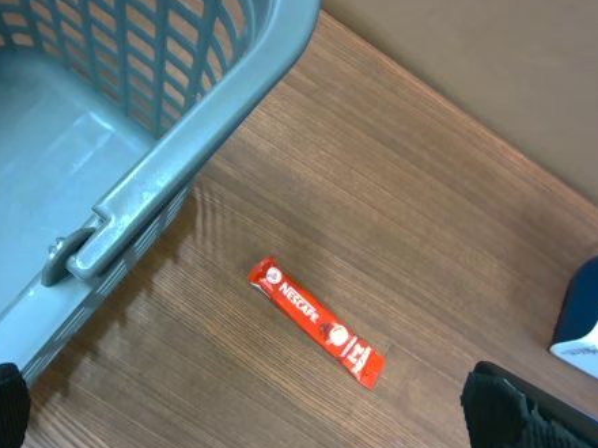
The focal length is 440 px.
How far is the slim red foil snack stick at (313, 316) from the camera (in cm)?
42.4
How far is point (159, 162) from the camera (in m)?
0.15
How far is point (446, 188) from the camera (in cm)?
49.1
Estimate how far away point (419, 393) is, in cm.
42.7
